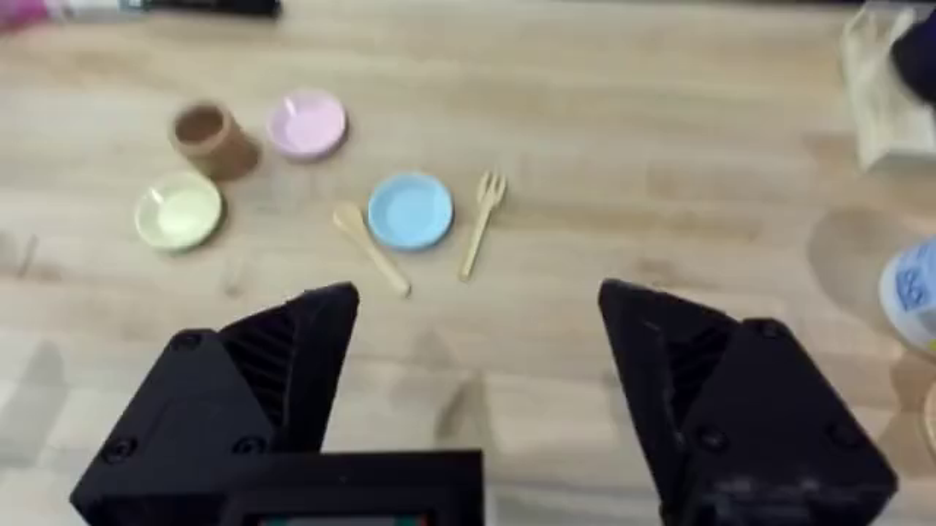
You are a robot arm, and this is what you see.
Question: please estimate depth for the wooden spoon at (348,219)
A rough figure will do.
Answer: 51 cm

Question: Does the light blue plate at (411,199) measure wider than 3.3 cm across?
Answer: yes

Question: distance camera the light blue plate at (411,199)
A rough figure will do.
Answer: 51 cm

